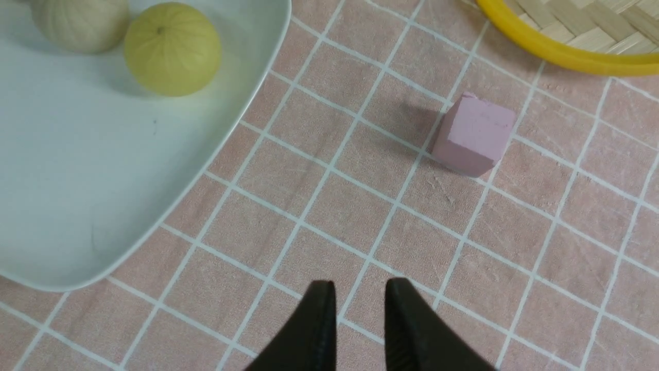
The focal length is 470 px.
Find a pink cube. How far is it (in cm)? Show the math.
Location: (479, 122)
Edge pixels: (459, 172), (487, 101)
Span in the image = √((487 − 459)² + (172 − 101)²) = 76 px
True span ≈ 4.8 cm
Distance = focal length × true span / span in the image = 470 × 4.8 / 76 = 29.7 cm
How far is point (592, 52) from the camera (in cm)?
32.3
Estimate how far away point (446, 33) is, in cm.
33.6
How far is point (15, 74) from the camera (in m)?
0.298
